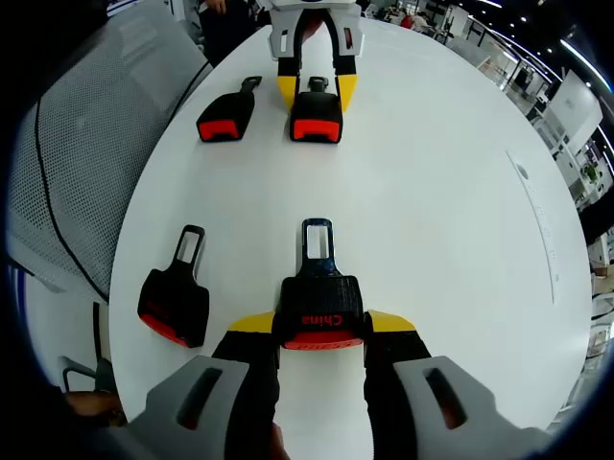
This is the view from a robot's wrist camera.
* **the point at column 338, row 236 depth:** 15.9 cm
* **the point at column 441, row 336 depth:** 12.9 cm
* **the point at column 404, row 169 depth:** 19.6 cm
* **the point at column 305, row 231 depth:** 15.1 cm
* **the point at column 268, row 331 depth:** 8.7 cm
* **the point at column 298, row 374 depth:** 11.5 cm
